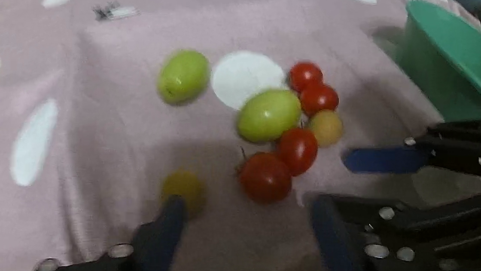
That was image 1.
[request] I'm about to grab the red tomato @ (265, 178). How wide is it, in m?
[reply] 0.028 m
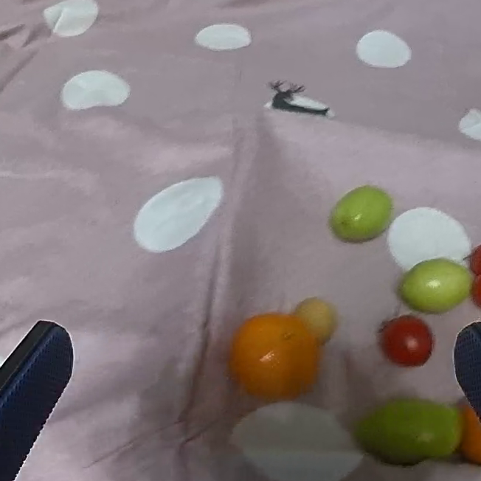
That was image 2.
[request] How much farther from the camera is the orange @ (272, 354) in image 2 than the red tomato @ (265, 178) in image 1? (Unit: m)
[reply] 0.062 m
